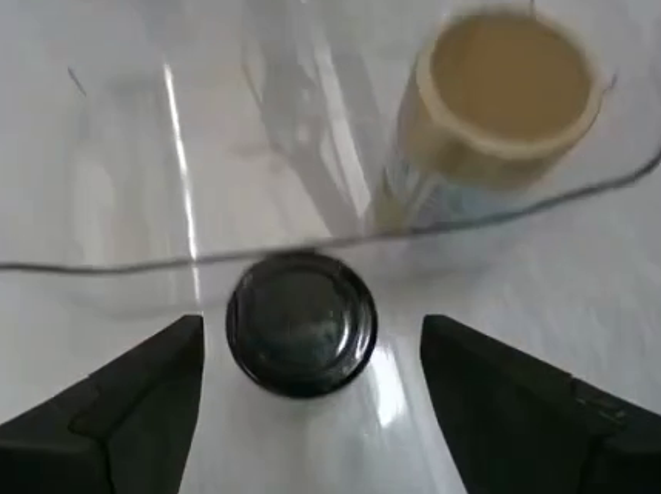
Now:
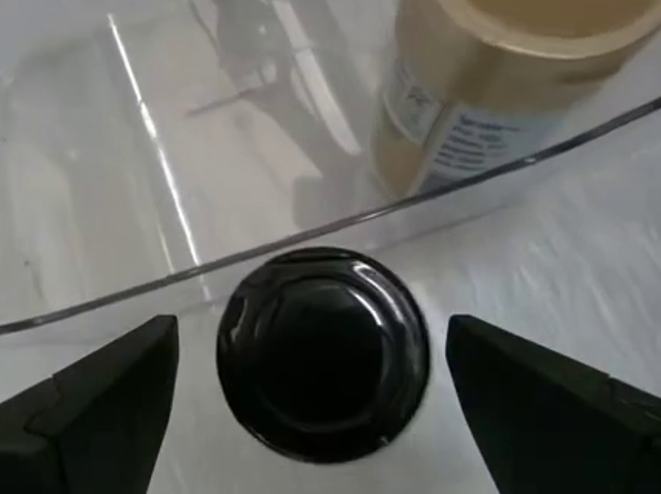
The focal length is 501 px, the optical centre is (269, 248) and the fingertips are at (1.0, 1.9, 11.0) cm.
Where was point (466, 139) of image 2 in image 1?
[439, 203]
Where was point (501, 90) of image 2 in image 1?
[467, 170]
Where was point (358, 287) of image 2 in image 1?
[332, 283]
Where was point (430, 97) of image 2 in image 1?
[414, 169]
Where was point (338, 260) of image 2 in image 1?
[321, 262]
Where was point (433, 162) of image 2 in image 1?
[414, 218]
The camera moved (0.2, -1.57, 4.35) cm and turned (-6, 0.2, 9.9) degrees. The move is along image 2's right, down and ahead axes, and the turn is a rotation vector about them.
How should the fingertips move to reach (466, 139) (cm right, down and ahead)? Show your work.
Same point in image 1: (439, 203)
Lens distortion: small
Corrected for the turn = (439, 203) rotated by (6, -0.2, -9.9) degrees = (425, 121)
Parallax in x = 425 − 466 = -41 px
Pixels from centre = 425 − 269 = 156 px
Depth = (focal length × move right − pixels from centre × move ahead) / parallax = (501 × 0.2 − 156 × 4.35) / (-41) = (100.2 − 678.6) / (-41) = -578.4 / (-41) = 14.1 cm
Right of the camera = (x − centre x) × depth / focal length = (466 − 269) × 14.1 / 501 = 5.5 cm
Down from the camera = (y − centre y) × depth / focal length = (139 − 248) × 14.1 / 501 = -3.1 cm
From the fingertips = (right, down, depth) − fingertips = (5.5, -3.1, 14.1) − (1.0, 1.9, 11.0) = (4.5, -5.0, 3.1) cm
Between the fingers? no
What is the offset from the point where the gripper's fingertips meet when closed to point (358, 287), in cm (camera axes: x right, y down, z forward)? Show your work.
Same point in image 1: (332, 283)
Lens distortion: small
Corrected for the turn = (332, 283) rotated by (6, -0.2, -9.9) degrees = (331, 220)
Parallax in y = 220 − 287 = -67 px
Pixels from centre = 220 − 248 = -28 px
Depth = (focal length × move down − pixels from centre × move ahead) / parallax = (501 × (-1.57) − (-28) × 4.35) / (-67) = (-786.57 − (-121.8)) / (-67) = -664.77 / (-67) = 9.9 cm
Right of the camera = (x − centre x) × depth / focal length = (358 − 269) × 9.9 / 501 = 1.8 cm
Down from the camera = (y − centre y) × depth / focal length = (287 − 248) × 9.9 / 501 = 0.8 cm
From the fingertips = (right, down, depth) − fingertips = (1.8, 0.8, 9.9) − (1.0, 1.9, 11.0) = (0.8, -1.1, -1.1) cm
Between the fingers? maybe
